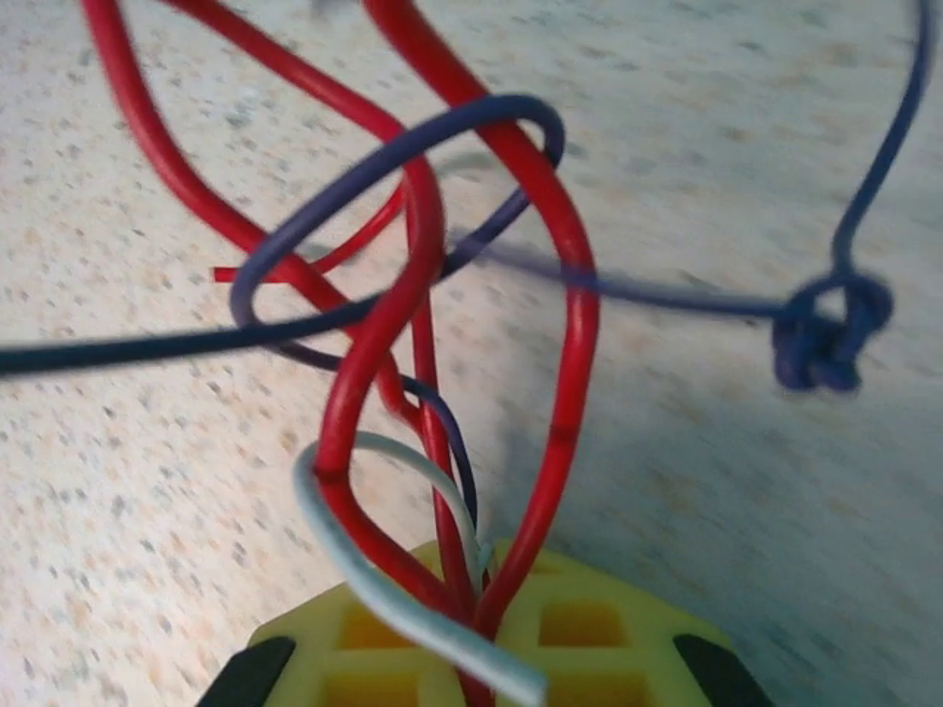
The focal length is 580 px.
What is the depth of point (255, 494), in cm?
11.5
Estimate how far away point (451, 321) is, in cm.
10.7
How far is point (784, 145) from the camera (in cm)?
9.3
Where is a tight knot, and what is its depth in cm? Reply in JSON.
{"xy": [817, 346], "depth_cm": 8.5}
